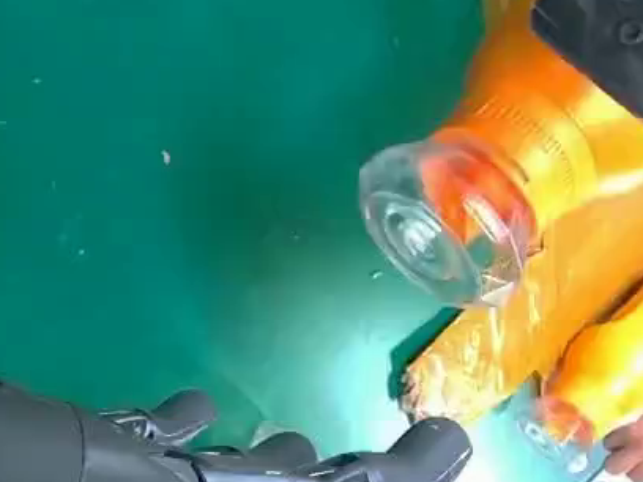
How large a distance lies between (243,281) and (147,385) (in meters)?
0.064

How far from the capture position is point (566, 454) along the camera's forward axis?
0.509 metres

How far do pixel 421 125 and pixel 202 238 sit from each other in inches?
5.01

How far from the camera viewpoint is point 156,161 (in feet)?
0.846

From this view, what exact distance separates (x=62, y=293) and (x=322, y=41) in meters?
0.144

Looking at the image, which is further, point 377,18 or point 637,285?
point 637,285

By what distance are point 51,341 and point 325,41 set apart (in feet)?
0.534

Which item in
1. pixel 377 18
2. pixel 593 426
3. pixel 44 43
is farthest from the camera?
pixel 593 426

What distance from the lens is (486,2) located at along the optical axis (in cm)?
33.1

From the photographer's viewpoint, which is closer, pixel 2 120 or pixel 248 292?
pixel 2 120

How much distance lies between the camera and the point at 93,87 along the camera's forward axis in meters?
0.230

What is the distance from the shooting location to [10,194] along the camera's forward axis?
227 millimetres

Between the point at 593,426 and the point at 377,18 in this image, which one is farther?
the point at 593,426

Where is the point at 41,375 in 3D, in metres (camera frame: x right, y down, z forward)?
(-0.112, 0.054, 0.266)

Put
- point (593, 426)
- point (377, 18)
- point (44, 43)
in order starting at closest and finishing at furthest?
point (44, 43), point (377, 18), point (593, 426)

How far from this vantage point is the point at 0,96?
212 millimetres

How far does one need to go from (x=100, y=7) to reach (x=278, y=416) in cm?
23.8

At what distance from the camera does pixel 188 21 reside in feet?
0.791

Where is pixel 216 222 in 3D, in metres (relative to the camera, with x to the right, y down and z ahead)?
(-0.045, -0.007, 0.289)

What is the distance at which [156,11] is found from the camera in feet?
0.762

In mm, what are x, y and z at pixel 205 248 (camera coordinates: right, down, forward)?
(-50, 3, 291)

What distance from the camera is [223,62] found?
0.842 ft
